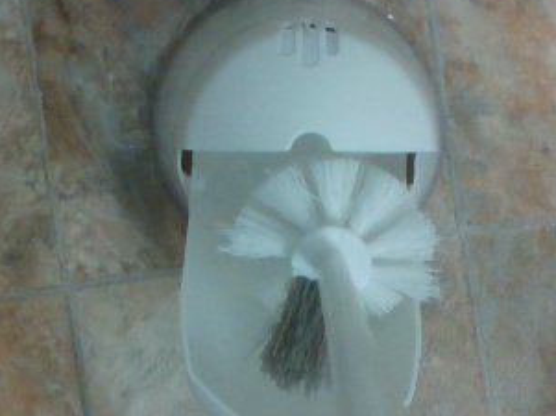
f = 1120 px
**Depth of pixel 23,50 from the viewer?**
21.5 in.

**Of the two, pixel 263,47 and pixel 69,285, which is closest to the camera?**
Pixel 263,47.

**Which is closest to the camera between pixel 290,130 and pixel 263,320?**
Pixel 290,130.

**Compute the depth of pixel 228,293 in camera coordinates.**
17.1 in.

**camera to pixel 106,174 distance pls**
21.7 in.

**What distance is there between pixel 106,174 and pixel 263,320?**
6.2 in.

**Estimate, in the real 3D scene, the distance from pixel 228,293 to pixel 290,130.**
3.6 in.

